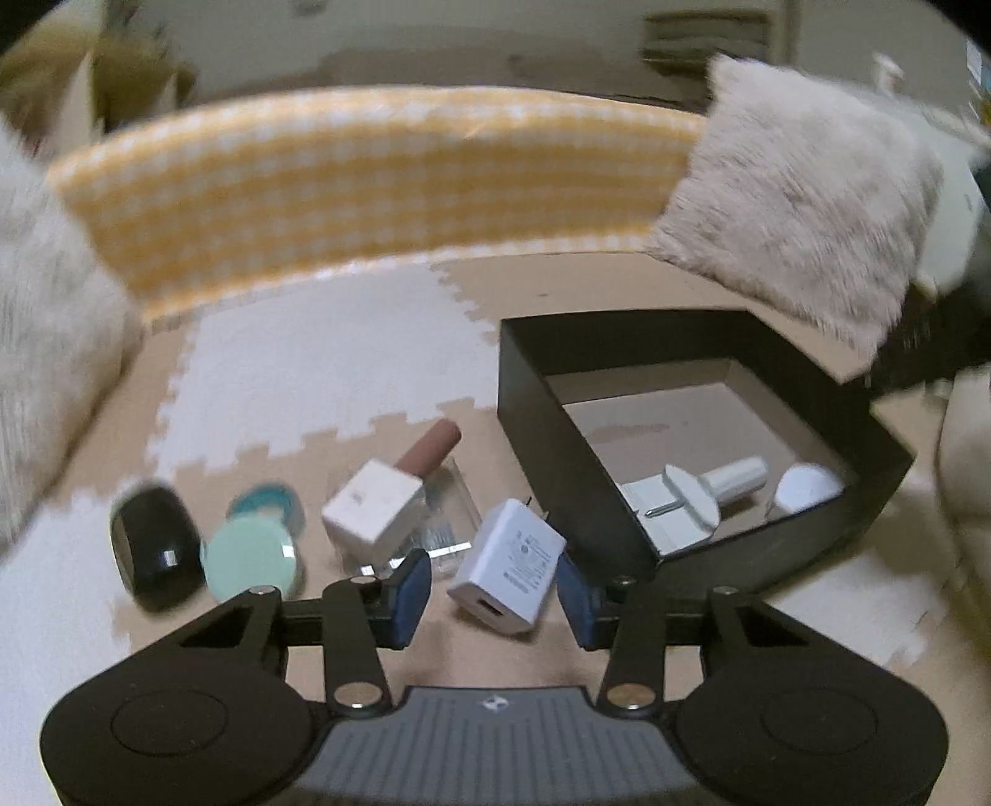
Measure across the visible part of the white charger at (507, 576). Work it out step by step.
Actual span ≈ 5.1 cm
Edge pixels: (483, 623), (539, 516)
Span in the image = √((539 - 483)² + (623 - 516)²) = 121 px
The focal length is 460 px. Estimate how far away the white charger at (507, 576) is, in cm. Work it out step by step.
Distance = focal length · actual span / span in the image = 460 · 5.1 / 121 = 19.4 cm
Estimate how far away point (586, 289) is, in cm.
47.6
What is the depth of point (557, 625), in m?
0.191
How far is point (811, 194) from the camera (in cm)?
38.7
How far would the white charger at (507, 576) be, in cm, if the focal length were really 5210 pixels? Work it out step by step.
Distance = focal length · actual span / span in the image = 5210 · 5.1 / 121 = 219.6 cm
